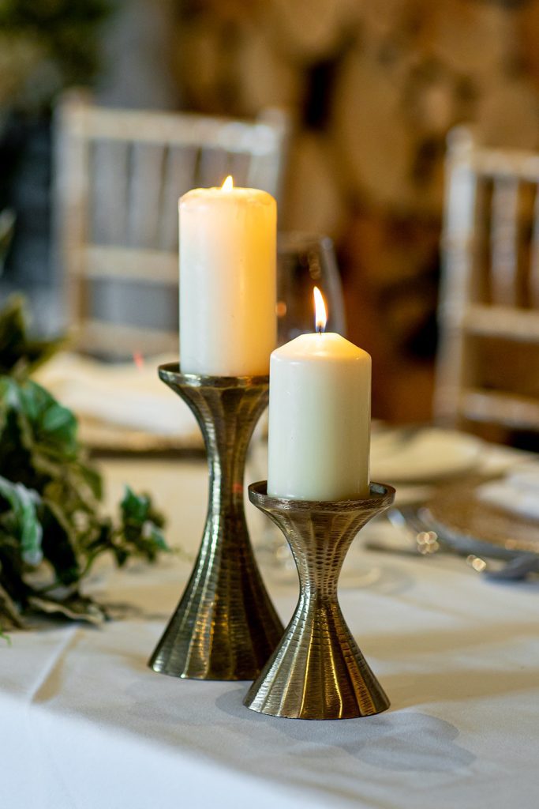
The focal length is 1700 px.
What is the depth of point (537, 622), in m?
1.326
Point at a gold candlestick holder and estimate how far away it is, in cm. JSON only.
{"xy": [226, 555], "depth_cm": 121.2}
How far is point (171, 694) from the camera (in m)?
1.170
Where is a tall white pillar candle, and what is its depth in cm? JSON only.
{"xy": [319, 419], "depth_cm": 110.2}
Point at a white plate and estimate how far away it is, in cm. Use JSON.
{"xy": [423, 455], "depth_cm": 176.7}
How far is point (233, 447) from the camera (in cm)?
121.0
